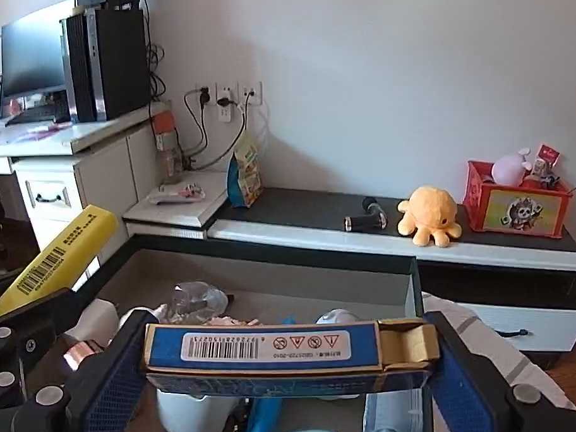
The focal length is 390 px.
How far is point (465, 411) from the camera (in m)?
0.072
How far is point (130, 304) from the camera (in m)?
0.356
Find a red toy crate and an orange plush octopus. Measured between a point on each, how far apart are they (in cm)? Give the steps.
Red toy crate: pixel (516, 210), depth ≈ 104.8 cm
Orange plush octopus: pixel (431, 216), depth ≈ 104.4 cm
Difference across the image ≈ 30.1 cm
Depth difference = 104.8 - 104.4 = 0.4 cm
Distance = sqrt(difference across the image^2 + depth difference^2) = sqrt(30.1^2 + 0.4^2) = 30.1 cm
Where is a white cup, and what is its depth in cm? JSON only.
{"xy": [198, 418], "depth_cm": 20.7}
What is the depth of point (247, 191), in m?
1.303
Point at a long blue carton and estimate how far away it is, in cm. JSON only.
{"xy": [286, 345], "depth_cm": 9.5}
